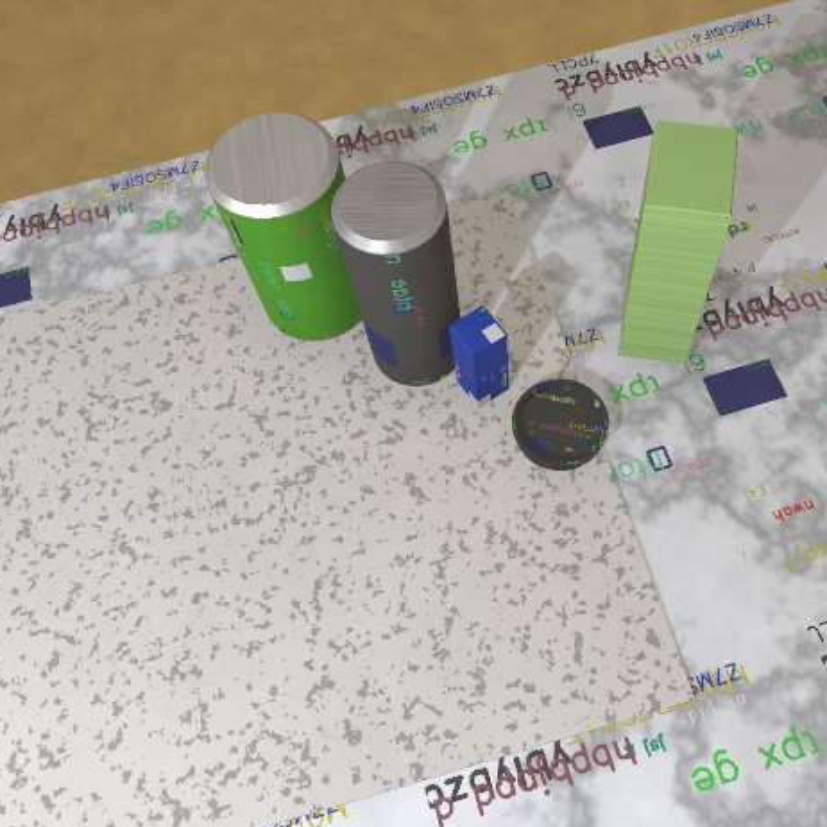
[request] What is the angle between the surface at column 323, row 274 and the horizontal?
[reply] 90°
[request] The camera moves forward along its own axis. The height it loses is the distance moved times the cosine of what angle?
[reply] 27°
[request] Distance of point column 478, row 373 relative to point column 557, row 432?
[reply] 5.9 cm
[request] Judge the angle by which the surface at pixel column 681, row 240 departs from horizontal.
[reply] 90°
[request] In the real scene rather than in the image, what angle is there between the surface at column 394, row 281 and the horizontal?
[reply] 90°
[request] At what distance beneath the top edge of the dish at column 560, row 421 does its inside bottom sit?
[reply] 0.8 cm
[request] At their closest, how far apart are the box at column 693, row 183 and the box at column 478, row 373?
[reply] 6.7 cm
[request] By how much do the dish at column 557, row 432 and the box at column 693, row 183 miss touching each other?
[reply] 3.3 cm
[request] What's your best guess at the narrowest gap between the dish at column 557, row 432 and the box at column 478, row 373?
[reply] 1.1 cm
